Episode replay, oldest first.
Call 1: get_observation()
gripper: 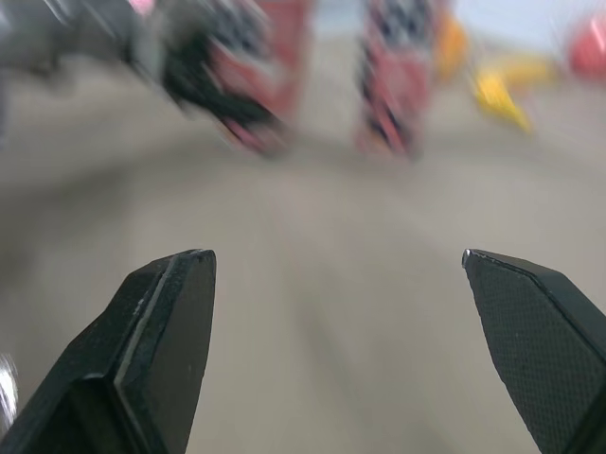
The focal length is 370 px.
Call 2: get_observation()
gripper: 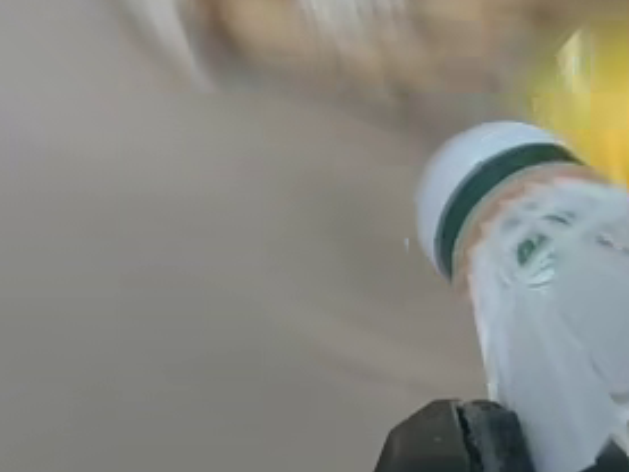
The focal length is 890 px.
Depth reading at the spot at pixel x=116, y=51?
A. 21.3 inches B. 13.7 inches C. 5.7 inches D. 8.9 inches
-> D. 8.9 inches
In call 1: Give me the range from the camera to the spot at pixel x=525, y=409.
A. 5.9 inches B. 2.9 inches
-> B. 2.9 inches
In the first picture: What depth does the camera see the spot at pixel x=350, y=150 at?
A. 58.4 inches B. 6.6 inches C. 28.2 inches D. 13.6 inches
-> D. 13.6 inches
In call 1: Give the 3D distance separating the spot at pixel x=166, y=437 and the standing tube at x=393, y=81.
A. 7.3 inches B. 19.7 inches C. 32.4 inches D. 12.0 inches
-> D. 12.0 inches
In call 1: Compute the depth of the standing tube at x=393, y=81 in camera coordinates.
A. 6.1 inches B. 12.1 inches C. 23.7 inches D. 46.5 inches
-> B. 12.1 inches
